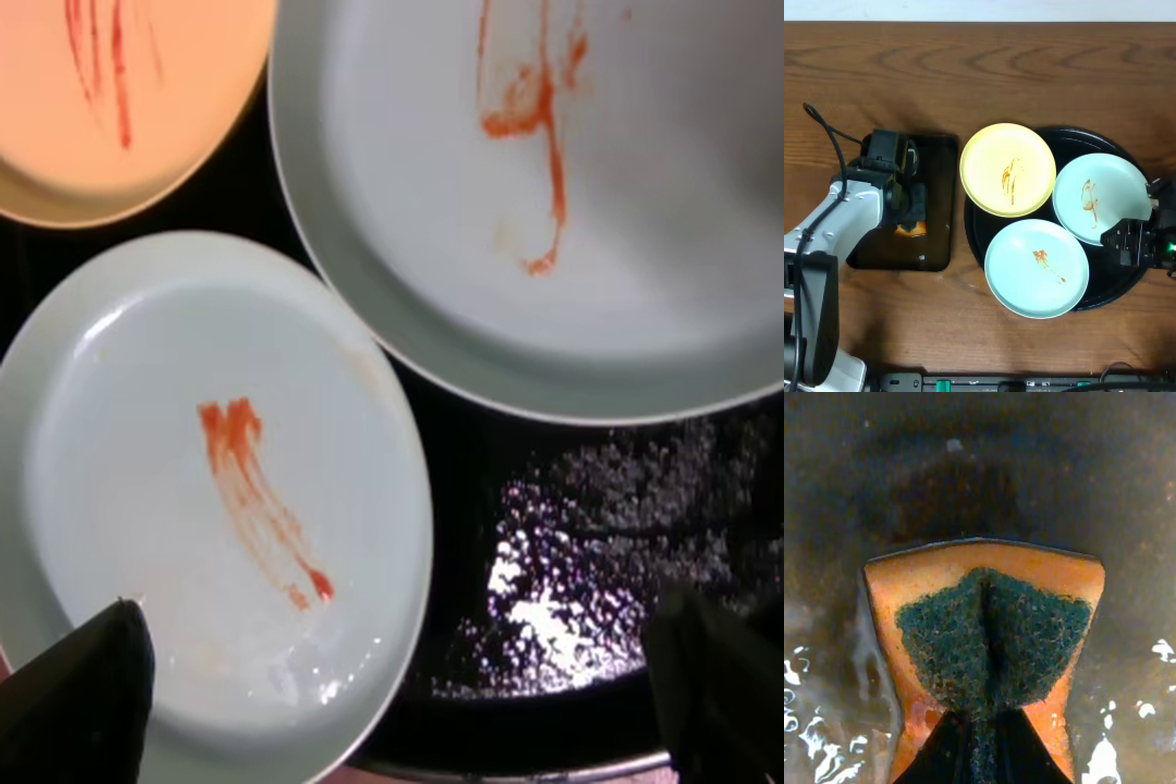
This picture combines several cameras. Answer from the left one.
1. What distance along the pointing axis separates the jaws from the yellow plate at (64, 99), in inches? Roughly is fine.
8 inches
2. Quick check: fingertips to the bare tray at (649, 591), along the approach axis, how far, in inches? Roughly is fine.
3 inches
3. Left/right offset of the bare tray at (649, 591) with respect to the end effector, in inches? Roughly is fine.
right by 3 inches
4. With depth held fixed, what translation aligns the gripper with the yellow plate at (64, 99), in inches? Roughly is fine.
left by 5 inches, up by 2 inches
